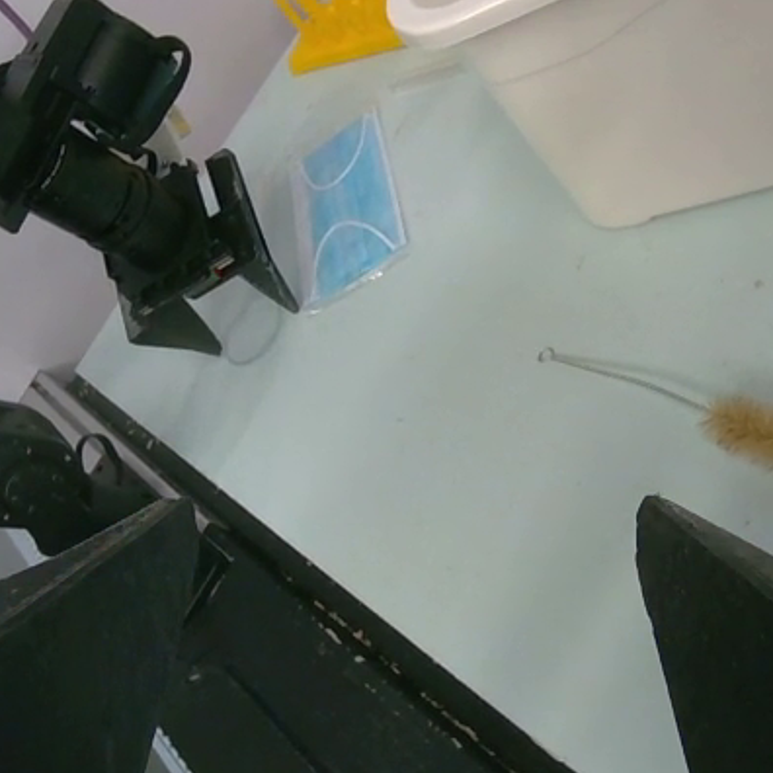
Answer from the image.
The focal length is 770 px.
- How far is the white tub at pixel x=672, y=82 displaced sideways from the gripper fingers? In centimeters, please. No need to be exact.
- 11 centimetres right.
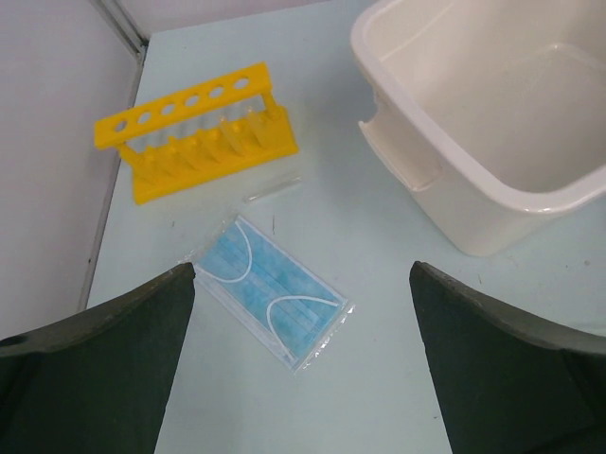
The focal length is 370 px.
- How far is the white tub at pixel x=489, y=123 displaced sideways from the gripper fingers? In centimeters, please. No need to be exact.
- 23 centimetres right.
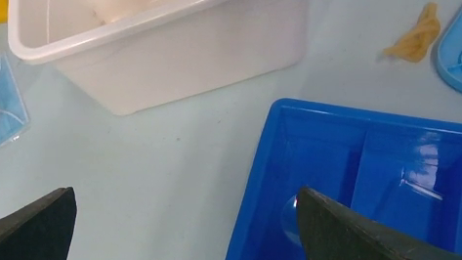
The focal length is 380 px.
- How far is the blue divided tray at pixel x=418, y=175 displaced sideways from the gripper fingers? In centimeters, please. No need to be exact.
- 23 centimetres right.
